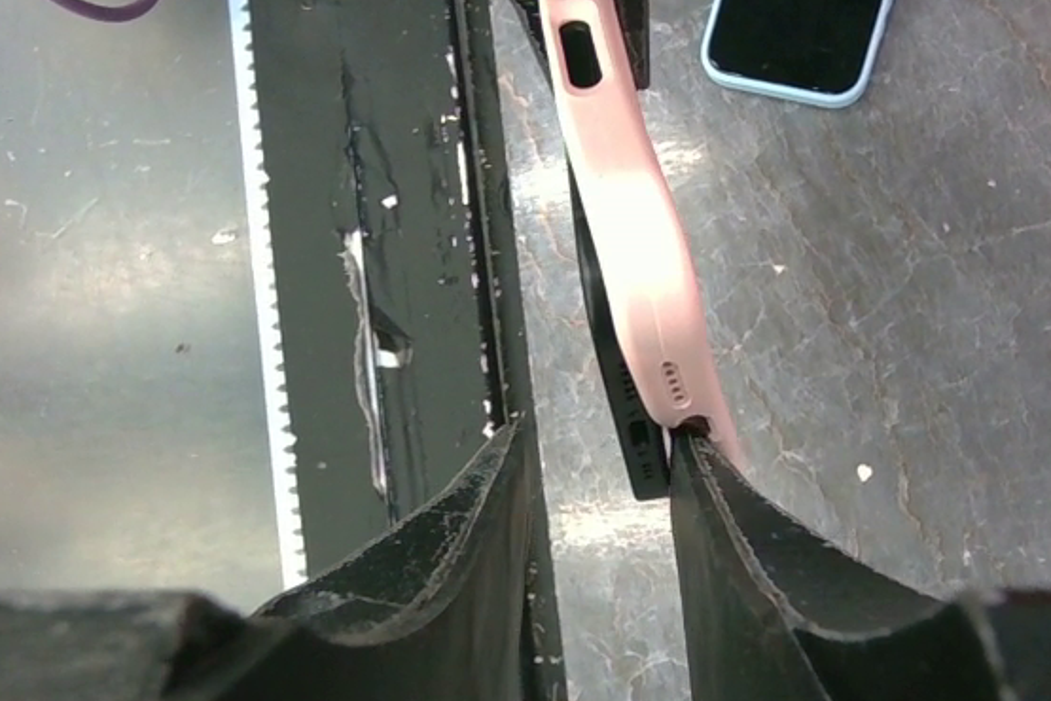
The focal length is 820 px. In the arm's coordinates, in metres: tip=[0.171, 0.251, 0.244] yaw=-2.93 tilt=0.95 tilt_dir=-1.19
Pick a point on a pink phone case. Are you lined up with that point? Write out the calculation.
Pink phone case: at (641, 243)
Where the gripper would land if lowered straight down: (723, 409)
Offset right in the image ≈ 0.015 m, after correcting for the viewing angle (in raw pixels, the point is left of the landing spot)
Offset up in the image ≈ 0.030 m
Image right, in the arm's axes = (cos(yaw), sin(yaw)) = (cos(-2.93), sin(-2.93)) = (-0.978, -0.210)
Image up, in the arm's axes = (-sin(yaw), cos(yaw)) = (0.210, -0.978)
Move = offset right * image right + offset up * image up = 0.015 * (-0.978, -0.210) + 0.030 * (0.210, -0.978) = (-0.008, -0.032) m
New position = tip + move = (0.171, 0.251) + (-0.008, -0.032) = (0.163, 0.219) m
Length of the move = sqrt((-0.008)^2 + (-0.032)^2) = 0.033 m
Lined up (within 0.02 m)? 0.033 >= 0.02, so no
